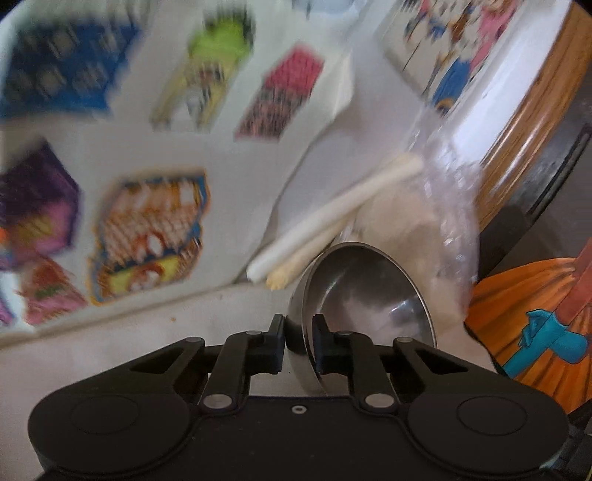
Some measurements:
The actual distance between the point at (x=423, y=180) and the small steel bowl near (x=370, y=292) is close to 15.2 centimeters.
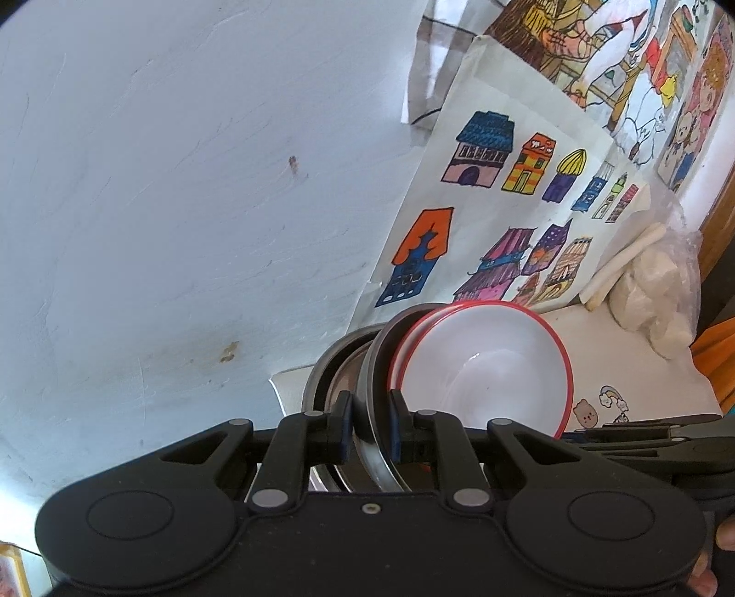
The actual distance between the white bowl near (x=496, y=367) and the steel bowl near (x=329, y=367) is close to 10.4 centimeters.
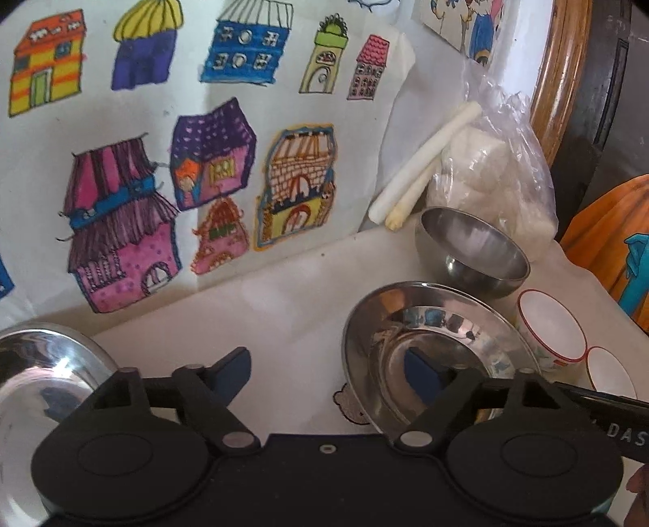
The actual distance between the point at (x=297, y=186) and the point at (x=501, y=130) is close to 25.9 centimeters.
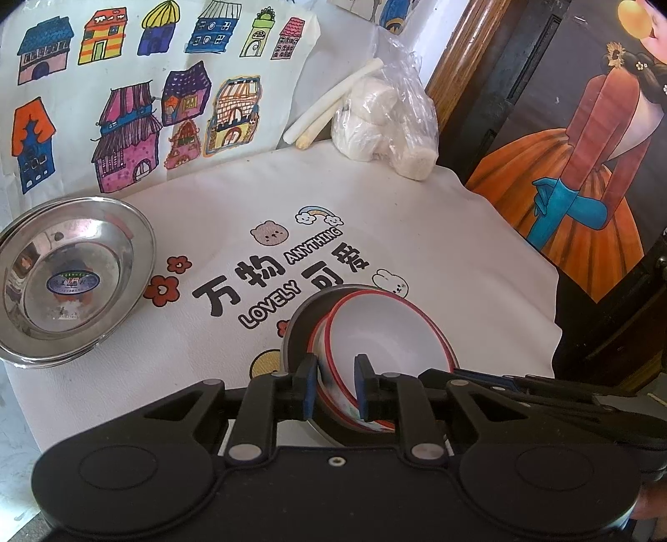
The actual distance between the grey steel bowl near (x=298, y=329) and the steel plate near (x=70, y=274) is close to 19.3 centimeters.
